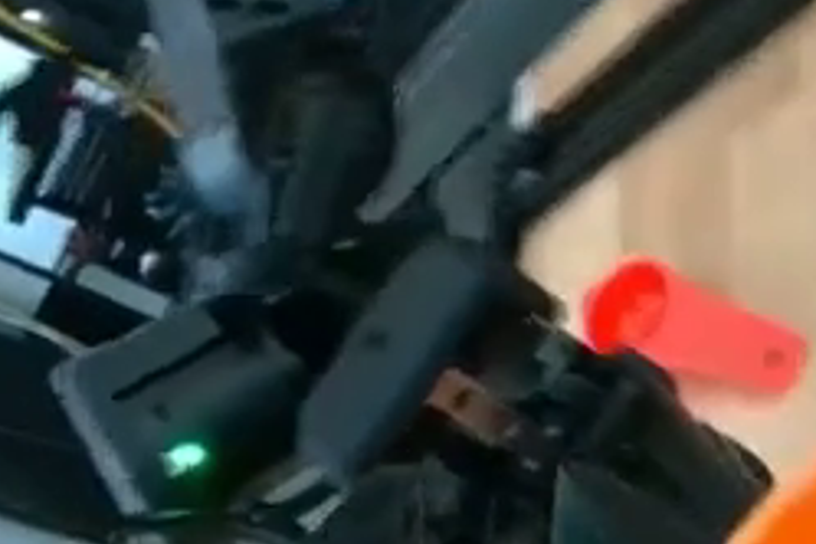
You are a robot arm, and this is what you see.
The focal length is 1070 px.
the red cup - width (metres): 0.043
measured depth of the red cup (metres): 0.530
